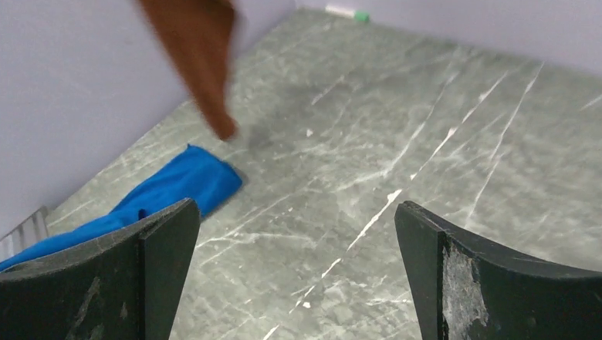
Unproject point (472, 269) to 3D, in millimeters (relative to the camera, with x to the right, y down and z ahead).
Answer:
(41, 24, 79)

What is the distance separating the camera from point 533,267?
0.229 ft

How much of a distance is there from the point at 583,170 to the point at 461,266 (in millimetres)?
370

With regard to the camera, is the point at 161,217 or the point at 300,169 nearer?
the point at 161,217

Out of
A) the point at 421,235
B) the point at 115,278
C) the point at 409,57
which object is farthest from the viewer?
the point at 409,57

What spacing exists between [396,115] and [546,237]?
0.241 meters

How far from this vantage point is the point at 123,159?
0.669m

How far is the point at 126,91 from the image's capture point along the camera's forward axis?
25.93 inches

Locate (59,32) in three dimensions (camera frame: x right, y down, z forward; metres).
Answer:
(-0.398, -0.227, 0.555)

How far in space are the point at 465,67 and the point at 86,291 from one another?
1.764 feet

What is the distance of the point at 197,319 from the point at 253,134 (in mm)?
296

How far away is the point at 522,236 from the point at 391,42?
393 mm

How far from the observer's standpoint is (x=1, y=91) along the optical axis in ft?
1.785

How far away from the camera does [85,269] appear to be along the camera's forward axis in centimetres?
7.7

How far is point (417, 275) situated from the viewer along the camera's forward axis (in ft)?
0.387

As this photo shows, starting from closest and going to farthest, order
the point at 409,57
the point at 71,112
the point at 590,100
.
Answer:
the point at 590,100 < the point at 409,57 < the point at 71,112

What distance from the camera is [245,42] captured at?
30.25 inches

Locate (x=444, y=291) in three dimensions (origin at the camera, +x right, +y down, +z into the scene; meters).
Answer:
(0.042, 0.035, 0.096)

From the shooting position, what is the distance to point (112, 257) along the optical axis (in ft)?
0.284

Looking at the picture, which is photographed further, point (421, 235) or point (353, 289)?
point (353, 289)

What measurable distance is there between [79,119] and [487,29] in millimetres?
715

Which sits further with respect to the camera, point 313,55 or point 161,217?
point 313,55

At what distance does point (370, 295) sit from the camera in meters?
0.351
